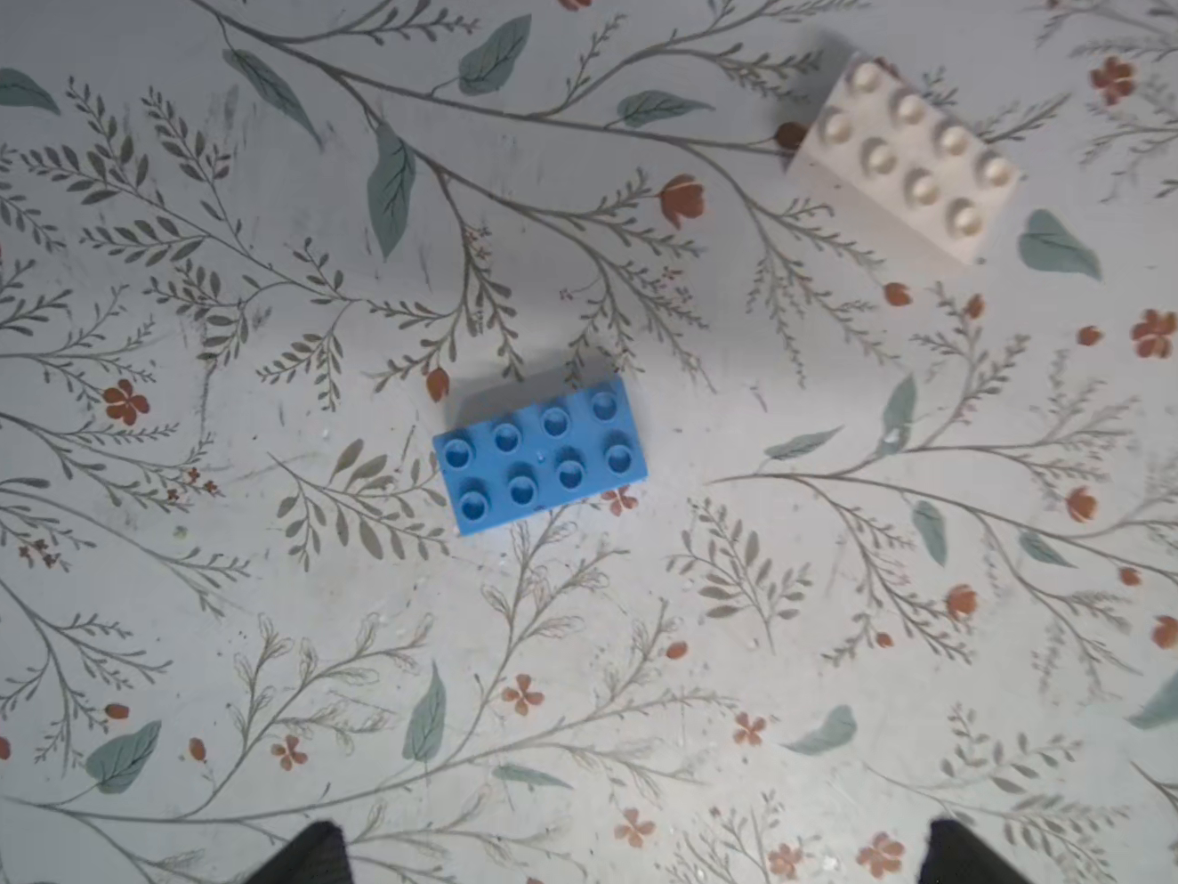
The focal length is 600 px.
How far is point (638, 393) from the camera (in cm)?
21.1
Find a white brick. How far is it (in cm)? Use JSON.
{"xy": [907, 159], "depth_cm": 18.7}
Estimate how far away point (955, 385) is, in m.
0.212
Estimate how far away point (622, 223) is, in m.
0.206
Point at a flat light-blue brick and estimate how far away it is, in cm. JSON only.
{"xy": [538, 454], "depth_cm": 19.3}
